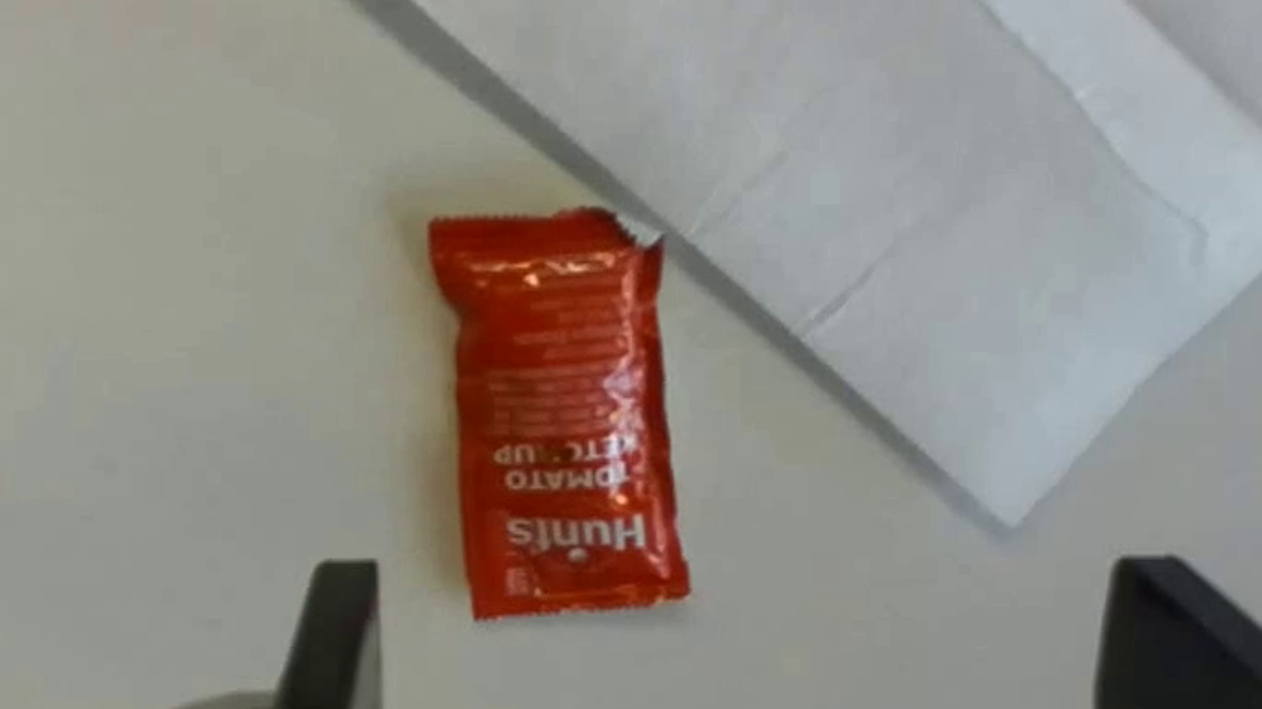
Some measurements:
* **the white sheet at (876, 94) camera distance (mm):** 214
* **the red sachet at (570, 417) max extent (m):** 0.067
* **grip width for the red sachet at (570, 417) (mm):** 34
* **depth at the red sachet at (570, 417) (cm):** 22.2
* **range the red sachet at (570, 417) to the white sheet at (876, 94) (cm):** 7.0
